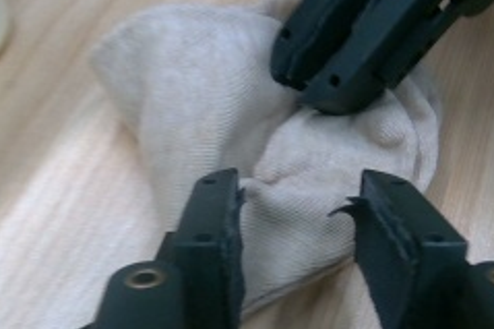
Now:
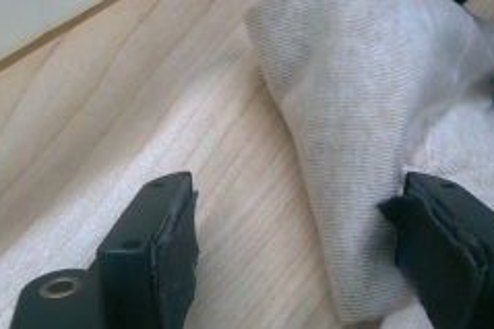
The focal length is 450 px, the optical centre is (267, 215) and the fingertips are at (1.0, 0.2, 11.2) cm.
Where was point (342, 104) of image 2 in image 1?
[165, 130]
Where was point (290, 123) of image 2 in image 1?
[143, 155]
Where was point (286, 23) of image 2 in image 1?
[119, 66]
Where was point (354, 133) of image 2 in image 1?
[177, 154]
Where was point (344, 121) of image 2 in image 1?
[168, 145]
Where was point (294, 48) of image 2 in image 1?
[132, 87]
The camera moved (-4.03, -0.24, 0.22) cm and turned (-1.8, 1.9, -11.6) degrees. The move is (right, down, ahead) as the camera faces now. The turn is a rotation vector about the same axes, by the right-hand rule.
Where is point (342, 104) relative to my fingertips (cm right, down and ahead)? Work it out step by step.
In image 1: (165, 130)
Lens distortion: small
Corrected for the turn = (165, 130) rotated by (1.8, -1.9, 11.6) degrees = (169, 94)
Disparity in x = 169 - 342 = -173 px
Pixels from centre = 169 - 267 = -98 px
Depth = (focal length * move right - pixels from centre * move ahead) / disparity = (450 * (-4.03) - (-98) * 0.22) / (-173) = (-1813.5 - (-21.56)) / (-173) = -1791.94 / (-173) = 10.4 cm
Right of the camera = (x - centre x) * depth / focal length = (342 - 267) * 10.4 / 450 = 1.7 cm
Down from the camera = (y - centre y) * depth / focal length = (104 - 215) * 10.4 / 450 = -2.6 cm
From the fingertips = (right, down, depth) - fingertips = (1.7, -2.6, 10.4) - (1.0, 0.2, 11.2) = (0.7, -2.8, -0.8) cm
If I closed now, would that point be between the fingertips? no
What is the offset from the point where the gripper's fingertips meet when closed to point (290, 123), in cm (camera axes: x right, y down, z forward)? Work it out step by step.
In image 1: (143, 155)
Lens distortion: small
Corrected for the turn = (143, 155) rotated by (1.8, -1.9, 11.6) degrees = (142, 114)
Disparity in x = 142 - 290 = -148 px
Pixels from centre = 142 - 267 = -125 px
Depth = (focal length * move right - pixels from centre * move ahead) / disparity = (450 * (-4.03) - (-125) * 0.22) / (-148) = (-1813.5 - (-27.5)) / (-148) = -1786 / (-148) = 12.1 cm
Right of the camera = (x - centre x) * depth / focal length = (290 - 267) * 12.1 / 450 = 0.6 cm
Down from the camera = (y - centre y) * depth / focal length = (123 - 215) * 12.1 / 450 = -2.5 cm
From the fingertips = (right, down, depth) - fingertips = (0.6, -2.5, 12.1) - (1.0, 0.2, 11.2) = (-0.4, -2.7, 0.9) cm
If I closed now, would that point be between the fingertips? no
